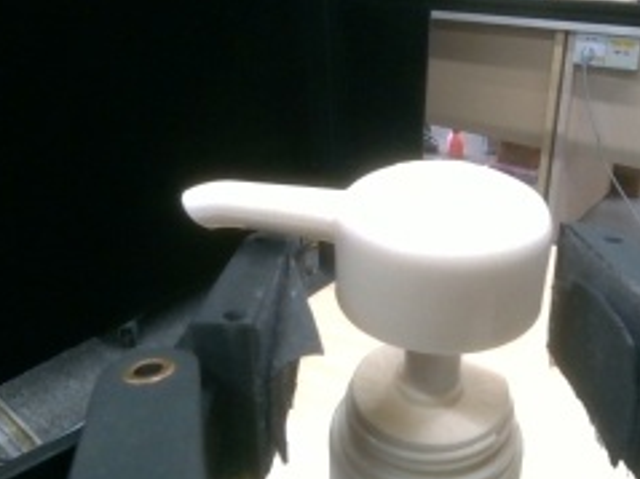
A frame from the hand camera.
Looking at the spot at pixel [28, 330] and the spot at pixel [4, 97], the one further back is the spot at pixel [28, 330].
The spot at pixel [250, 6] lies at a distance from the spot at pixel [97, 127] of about 44cm.
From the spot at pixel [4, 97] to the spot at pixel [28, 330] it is 46cm.
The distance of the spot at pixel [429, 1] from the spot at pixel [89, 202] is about 83cm.
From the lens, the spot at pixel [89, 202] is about 123cm away.
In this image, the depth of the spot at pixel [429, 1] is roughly 124cm.
